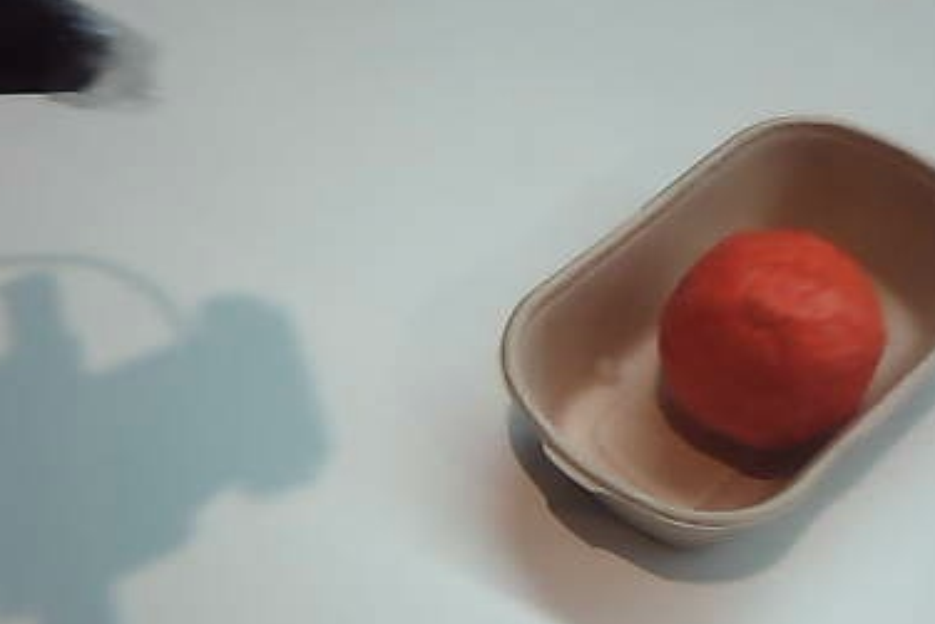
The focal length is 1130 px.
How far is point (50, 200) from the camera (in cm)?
46.4
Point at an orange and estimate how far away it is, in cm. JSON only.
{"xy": [772, 326], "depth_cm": 34.8}
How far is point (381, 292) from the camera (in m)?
0.441
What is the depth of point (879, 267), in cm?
43.9
